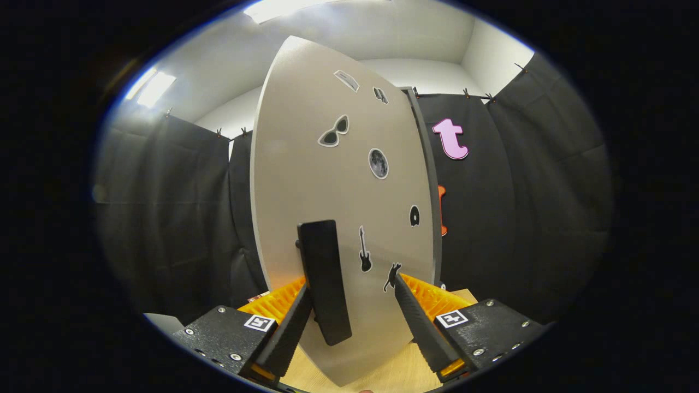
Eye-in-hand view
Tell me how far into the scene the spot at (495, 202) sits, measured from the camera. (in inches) Around 28.4in.
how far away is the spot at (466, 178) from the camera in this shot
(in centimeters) About 78.0cm.
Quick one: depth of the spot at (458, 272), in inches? Estimated at 30.6in.
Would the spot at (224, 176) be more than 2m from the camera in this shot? Nope
